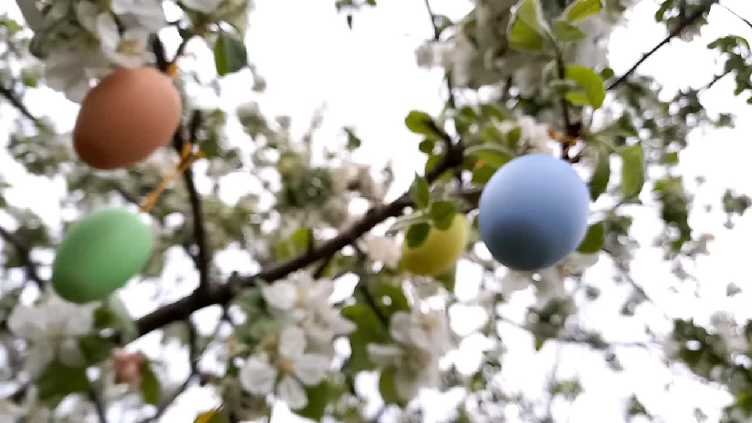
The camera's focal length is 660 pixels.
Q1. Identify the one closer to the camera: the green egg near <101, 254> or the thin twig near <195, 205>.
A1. the green egg

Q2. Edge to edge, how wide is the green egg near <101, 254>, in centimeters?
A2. 3.8 cm

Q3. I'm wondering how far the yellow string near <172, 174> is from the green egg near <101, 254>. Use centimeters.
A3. 5.3 cm

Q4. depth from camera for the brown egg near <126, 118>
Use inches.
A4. 12.1 in

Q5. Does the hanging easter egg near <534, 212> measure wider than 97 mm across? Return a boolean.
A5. false

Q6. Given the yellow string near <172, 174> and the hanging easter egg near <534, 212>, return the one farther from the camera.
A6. the yellow string

